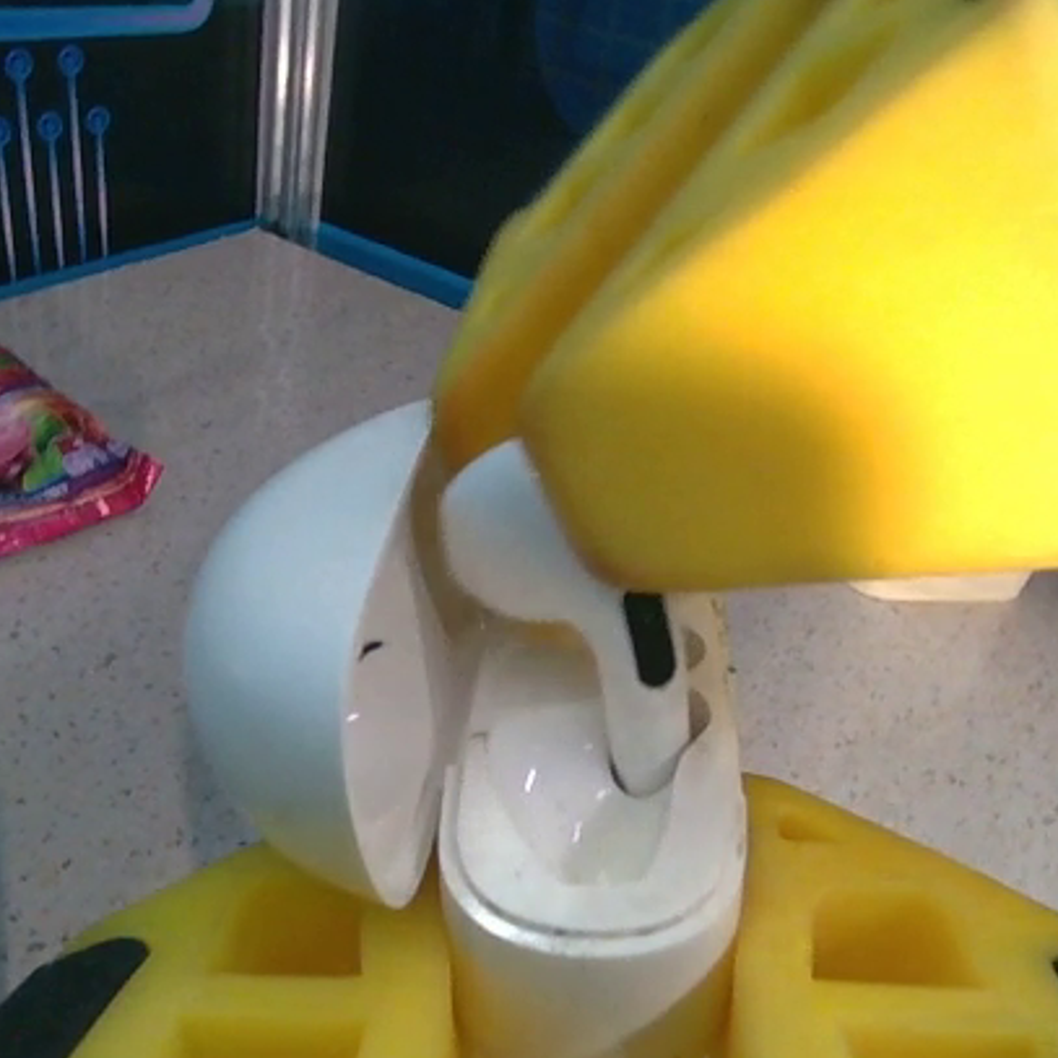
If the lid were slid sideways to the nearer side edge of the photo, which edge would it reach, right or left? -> left
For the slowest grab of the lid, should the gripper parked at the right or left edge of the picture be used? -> right
